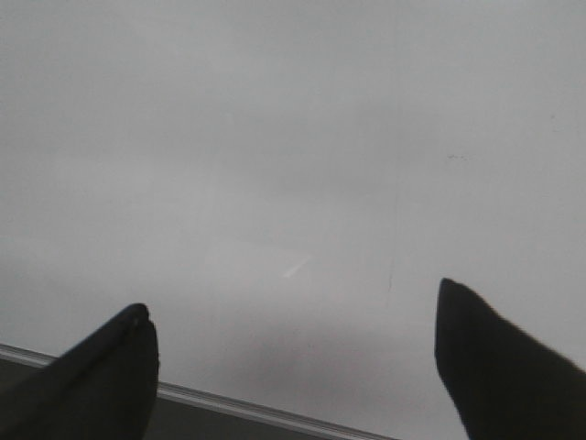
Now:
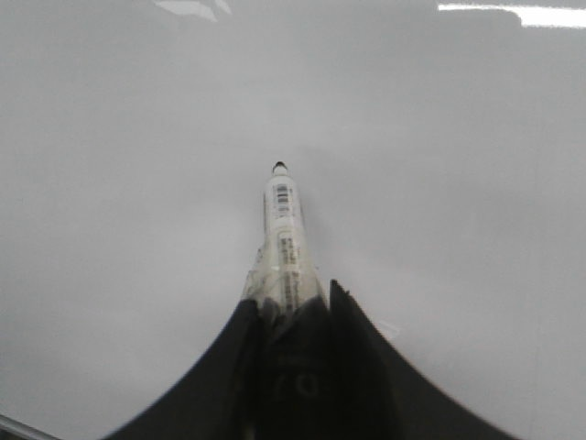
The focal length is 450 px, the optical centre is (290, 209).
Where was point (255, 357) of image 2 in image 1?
on the gripper
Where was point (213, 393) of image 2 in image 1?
on the gripper
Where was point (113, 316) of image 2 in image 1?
[16, 204]
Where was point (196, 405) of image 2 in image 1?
on the gripper
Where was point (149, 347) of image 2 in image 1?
[56, 233]
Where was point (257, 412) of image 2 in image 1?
on the gripper
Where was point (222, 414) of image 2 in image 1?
on the gripper
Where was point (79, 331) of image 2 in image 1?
out of view
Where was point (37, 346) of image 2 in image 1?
out of view
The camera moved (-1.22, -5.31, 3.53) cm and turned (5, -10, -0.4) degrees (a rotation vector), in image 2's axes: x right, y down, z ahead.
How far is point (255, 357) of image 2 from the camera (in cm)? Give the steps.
Same point in image 1: it moves with the camera, so can't triangulate
Depth by eye ≈ 8.5 cm
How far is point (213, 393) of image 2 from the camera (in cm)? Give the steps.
Same point in image 1: it moves with the camera, so can't triangulate
Depth by eye ≈ 7.4 cm
